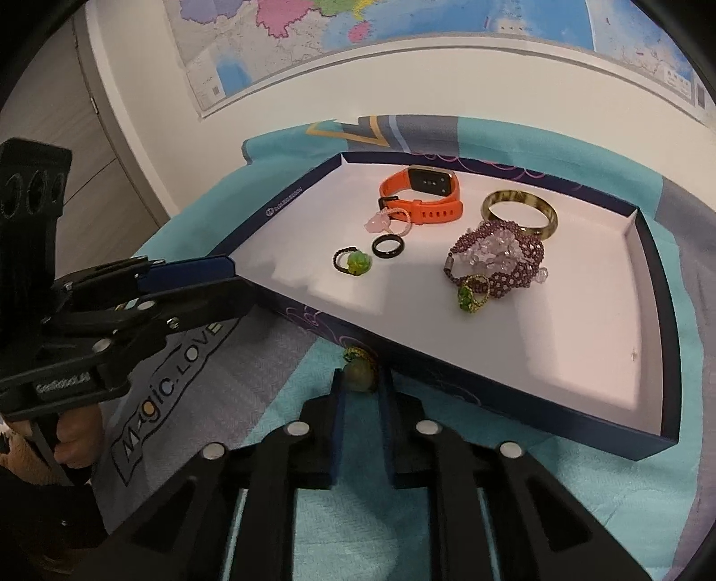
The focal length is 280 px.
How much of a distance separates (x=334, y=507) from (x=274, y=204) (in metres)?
0.225

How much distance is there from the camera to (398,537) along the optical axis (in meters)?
0.081

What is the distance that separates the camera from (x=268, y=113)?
15.57 inches

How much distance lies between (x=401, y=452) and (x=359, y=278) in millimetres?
120

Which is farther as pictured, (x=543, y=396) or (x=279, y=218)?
(x=279, y=218)

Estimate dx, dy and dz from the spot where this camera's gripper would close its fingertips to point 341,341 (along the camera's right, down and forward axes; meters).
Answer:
(-0.010, -0.021, 0.005)

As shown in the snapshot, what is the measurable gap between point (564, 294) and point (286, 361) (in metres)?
0.167

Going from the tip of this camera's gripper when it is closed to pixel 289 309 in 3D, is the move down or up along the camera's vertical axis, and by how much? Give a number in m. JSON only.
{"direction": "up", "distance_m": 0.036}

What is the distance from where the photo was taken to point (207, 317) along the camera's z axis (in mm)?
100

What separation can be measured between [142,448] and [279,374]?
0.119 m

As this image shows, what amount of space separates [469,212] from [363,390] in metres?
0.155

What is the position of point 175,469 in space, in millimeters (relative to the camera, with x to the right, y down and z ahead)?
(-108, 94, 114)

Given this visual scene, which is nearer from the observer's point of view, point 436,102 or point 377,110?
point 436,102

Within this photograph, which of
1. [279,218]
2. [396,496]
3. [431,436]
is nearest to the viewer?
[431,436]

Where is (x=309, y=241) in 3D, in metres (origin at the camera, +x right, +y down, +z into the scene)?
(-0.039, -0.054, 0.211)

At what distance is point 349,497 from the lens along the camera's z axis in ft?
0.315

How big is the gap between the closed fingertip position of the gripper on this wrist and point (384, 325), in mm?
35

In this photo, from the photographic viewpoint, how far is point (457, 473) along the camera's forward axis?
0.057 metres

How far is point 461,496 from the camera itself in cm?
5.0

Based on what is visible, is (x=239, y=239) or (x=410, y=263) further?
(x=239, y=239)

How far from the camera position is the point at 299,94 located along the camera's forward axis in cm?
33.6

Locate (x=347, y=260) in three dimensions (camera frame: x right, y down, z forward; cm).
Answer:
(-0.7, -3.1, 17.3)

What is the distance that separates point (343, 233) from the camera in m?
0.206

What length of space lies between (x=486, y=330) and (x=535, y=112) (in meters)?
0.265

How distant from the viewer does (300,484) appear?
6.4cm

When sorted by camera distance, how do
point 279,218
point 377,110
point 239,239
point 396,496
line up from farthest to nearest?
point 377,110
point 279,218
point 239,239
point 396,496

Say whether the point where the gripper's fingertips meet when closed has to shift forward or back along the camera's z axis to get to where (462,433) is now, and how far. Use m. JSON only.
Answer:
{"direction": "back", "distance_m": 0.026}
